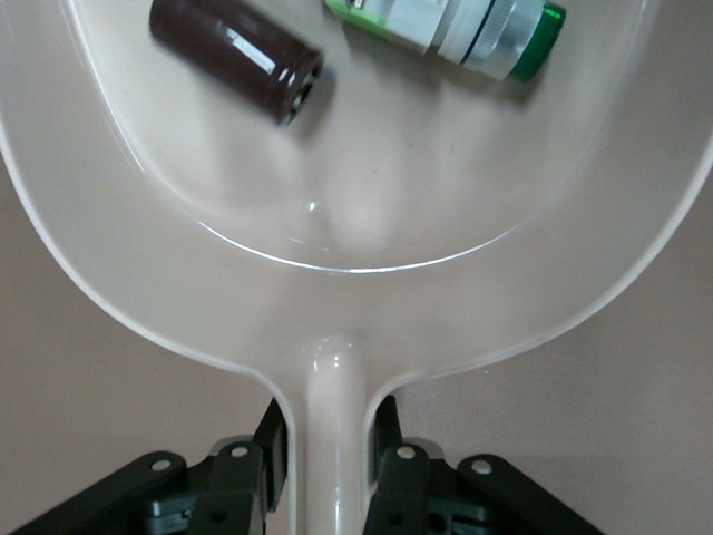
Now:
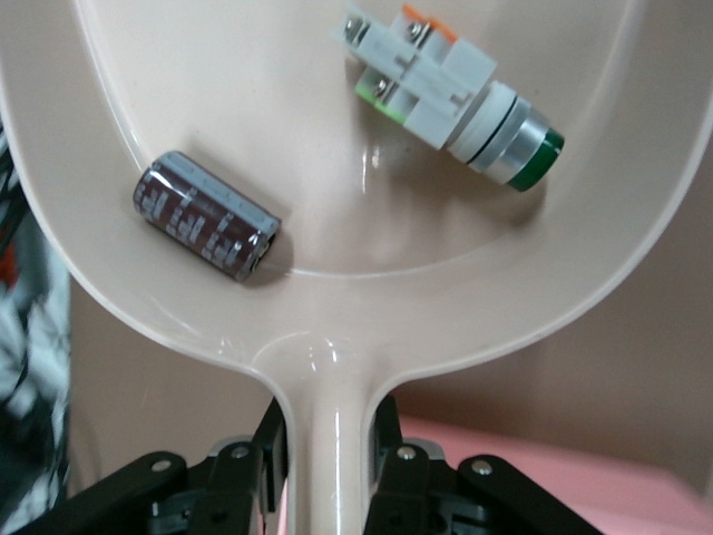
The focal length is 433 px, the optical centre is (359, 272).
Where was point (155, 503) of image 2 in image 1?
on the gripper
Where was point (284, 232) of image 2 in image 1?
out of view
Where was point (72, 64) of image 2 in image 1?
out of view
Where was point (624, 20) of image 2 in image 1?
out of view
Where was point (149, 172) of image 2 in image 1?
out of view
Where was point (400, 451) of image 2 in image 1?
on the gripper
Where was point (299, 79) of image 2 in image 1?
out of view
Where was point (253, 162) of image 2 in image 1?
out of view
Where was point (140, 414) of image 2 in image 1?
out of view
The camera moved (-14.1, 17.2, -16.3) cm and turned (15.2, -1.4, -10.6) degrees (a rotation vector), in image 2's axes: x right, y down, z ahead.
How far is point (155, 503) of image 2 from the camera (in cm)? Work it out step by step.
In image 1: it moves with the camera, so can't triangulate
Depth by eye ≈ 10.2 cm
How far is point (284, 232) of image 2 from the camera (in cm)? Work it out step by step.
In image 1: out of view, so can't triangulate
Depth by eye ≈ 19.0 cm
